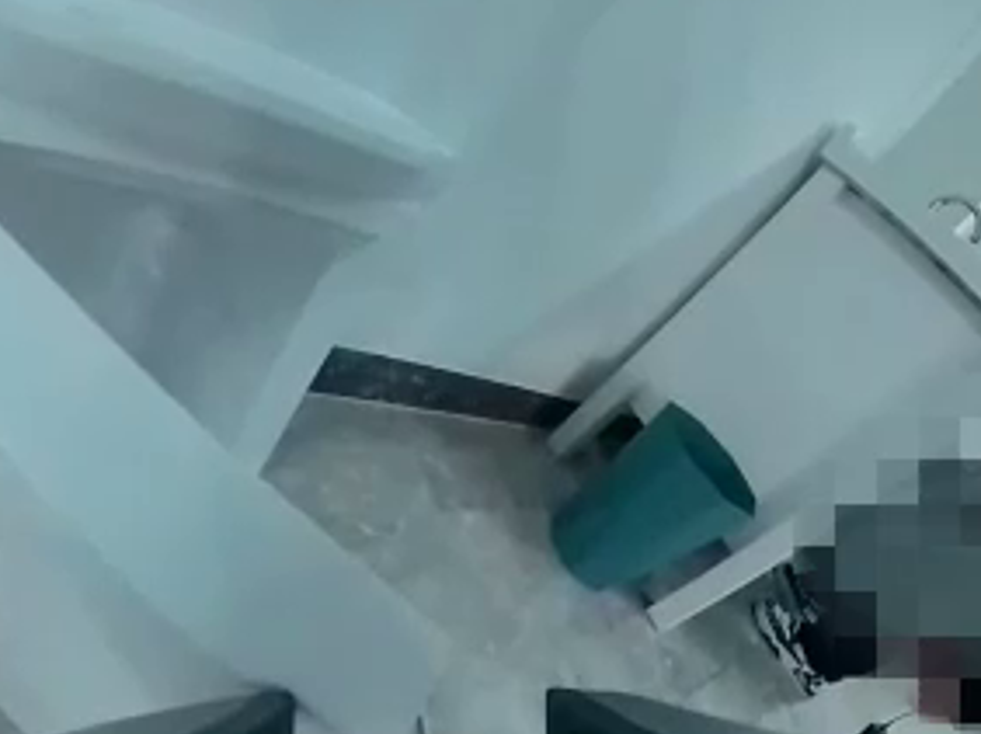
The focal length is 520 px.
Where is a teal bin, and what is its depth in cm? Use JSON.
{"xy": [673, 492], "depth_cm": 71.8}
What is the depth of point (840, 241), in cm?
70.2
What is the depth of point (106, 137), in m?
0.160
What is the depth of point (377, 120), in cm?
21.3
